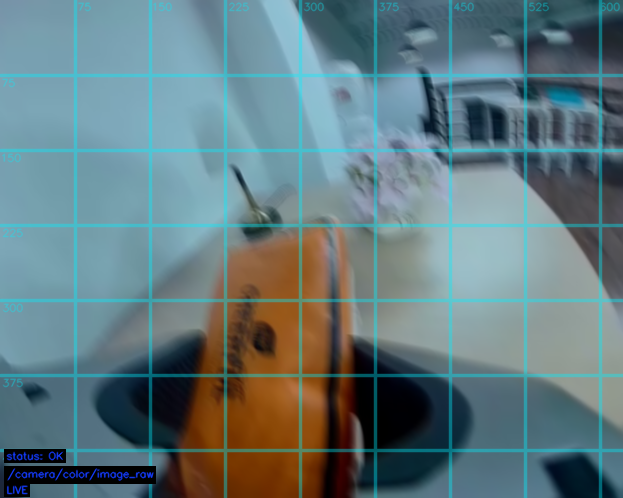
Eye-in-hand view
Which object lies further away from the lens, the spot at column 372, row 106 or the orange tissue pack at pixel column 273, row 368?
The spot at column 372, row 106.
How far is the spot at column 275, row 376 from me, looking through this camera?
Approx. 89 mm.
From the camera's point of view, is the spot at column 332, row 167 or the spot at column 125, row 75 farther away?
The spot at column 332, row 167.
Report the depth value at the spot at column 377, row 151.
Approx. 311 mm.
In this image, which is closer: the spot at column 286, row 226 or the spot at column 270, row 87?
The spot at column 286, row 226.
